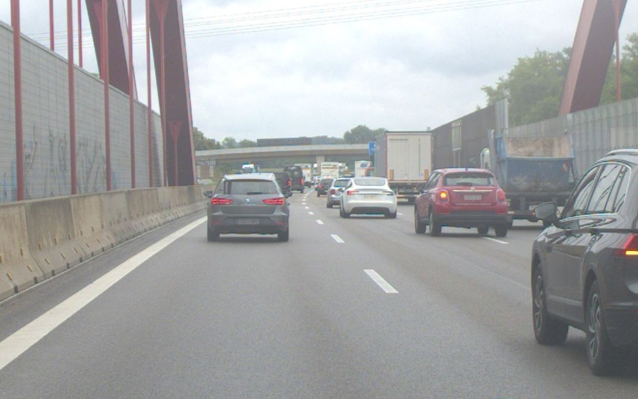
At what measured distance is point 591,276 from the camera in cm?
1565

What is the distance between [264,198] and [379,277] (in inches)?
513

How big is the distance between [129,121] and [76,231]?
2739 centimetres

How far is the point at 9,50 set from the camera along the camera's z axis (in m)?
41.9

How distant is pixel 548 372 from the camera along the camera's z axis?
15301 mm

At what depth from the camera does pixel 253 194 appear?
40905mm

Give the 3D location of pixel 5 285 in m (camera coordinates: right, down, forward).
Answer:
(-3.22, 0.88, 20.90)

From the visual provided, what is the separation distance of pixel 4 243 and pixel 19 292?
1.89ft

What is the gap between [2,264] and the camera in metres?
21.7

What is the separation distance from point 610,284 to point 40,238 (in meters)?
12.0

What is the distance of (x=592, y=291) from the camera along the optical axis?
1537cm

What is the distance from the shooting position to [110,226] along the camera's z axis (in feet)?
115

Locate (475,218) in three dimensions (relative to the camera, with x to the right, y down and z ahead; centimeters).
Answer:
(353, 43, 4617)

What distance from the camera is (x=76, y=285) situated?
26151 mm

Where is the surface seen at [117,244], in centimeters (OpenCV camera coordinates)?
(-341, 76, 3457)

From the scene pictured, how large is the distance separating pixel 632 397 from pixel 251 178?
1110 inches

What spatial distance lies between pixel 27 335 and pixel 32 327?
0.97m

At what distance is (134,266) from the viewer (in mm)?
31037
